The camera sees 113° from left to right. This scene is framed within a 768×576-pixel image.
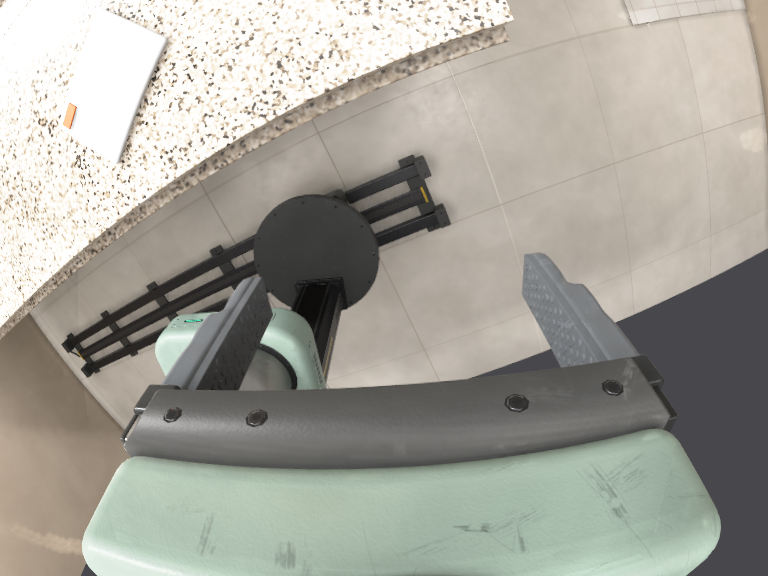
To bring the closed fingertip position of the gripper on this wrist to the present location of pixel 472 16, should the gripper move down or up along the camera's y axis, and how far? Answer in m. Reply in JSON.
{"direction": "up", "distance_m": 0.293}

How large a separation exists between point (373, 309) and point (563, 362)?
1490 mm

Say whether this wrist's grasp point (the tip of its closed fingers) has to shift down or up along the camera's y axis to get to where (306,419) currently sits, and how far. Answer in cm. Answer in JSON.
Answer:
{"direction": "down", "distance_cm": 2.6}

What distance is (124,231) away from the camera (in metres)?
0.518

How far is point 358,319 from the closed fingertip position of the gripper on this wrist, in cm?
147.4

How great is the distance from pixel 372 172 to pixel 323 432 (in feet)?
4.390

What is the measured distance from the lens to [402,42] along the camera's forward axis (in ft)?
1.188

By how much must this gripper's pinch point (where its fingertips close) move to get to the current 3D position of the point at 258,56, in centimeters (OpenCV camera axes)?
(-14.5, -25.8, 20.5)

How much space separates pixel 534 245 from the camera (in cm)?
144.9

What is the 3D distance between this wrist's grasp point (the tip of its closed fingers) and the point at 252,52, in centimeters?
36.5

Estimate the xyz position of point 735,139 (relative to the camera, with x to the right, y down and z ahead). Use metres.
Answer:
(1.580, -0.667, 1.154)

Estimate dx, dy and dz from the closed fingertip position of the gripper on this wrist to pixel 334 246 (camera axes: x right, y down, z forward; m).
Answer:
(-0.160, -0.129, 1.049)

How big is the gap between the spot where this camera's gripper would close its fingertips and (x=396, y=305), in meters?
1.429

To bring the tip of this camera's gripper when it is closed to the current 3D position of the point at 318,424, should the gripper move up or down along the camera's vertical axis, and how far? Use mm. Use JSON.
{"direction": "down", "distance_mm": 27}

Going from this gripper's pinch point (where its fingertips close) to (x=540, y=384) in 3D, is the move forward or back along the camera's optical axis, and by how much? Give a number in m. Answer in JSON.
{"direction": "back", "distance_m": 0.092}

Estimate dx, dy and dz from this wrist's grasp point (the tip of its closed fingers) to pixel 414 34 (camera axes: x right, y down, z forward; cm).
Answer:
(2.9, -27.1, 19.3)

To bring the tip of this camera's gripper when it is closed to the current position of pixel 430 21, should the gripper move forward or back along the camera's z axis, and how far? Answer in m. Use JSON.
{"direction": "forward", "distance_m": 0.186}

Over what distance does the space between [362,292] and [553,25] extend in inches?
45.61

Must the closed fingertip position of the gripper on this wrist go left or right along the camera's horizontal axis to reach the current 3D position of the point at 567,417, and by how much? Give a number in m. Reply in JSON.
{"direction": "right", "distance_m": 0.029}

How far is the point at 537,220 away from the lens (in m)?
1.399
